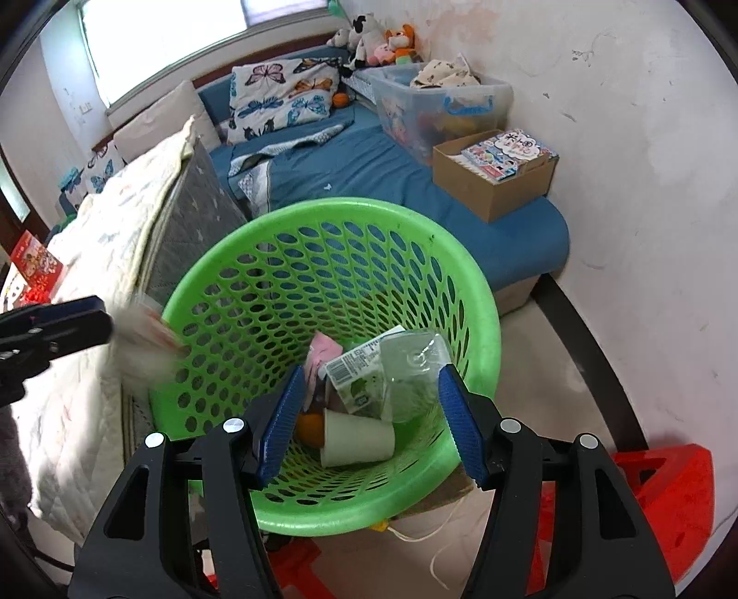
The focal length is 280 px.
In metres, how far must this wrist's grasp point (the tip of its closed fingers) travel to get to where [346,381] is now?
0.178

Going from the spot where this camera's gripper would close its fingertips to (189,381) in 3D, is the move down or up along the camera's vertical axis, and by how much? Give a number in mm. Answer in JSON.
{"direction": "down", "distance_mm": 37}

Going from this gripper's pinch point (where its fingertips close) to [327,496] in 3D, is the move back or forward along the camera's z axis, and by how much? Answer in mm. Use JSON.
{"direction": "forward", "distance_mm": 25}

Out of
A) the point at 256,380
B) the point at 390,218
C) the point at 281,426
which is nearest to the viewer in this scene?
the point at 281,426

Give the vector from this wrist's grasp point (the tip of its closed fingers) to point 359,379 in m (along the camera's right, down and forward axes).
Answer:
(-0.014, 0.052, 0.169)

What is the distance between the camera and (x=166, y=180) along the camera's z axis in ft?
1.032

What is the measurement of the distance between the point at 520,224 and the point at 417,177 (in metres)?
0.299

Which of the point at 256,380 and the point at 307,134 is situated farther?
the point at 307,134

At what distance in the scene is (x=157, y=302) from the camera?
0.702 ft

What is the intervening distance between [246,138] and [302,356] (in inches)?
50.69

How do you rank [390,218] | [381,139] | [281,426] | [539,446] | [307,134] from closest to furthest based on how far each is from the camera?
[539,446] < [281,426] < [390,218] < [381,139] < [307,134]

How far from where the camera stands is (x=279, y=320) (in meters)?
0.336

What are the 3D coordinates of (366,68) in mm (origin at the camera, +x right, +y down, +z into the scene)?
(-20, -1103, 1043)

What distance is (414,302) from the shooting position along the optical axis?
0.292m

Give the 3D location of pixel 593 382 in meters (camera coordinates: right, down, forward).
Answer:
(0.663, 0.253, 0.627)

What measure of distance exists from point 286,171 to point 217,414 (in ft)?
2.700

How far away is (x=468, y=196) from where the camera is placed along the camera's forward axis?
602 mm

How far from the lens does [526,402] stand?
2.227 ft

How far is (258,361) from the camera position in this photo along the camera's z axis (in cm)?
32.8

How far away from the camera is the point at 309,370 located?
0.337 meters

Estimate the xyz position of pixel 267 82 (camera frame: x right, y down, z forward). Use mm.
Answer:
(-530, -1096, 1073)

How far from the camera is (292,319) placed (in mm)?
350

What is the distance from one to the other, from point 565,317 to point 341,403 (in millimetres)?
747

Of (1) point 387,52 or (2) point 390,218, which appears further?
(1) point 387,52

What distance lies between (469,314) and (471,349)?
0.083ft

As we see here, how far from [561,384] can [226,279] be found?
2.870ft

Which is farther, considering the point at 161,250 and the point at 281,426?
the point at 161,250
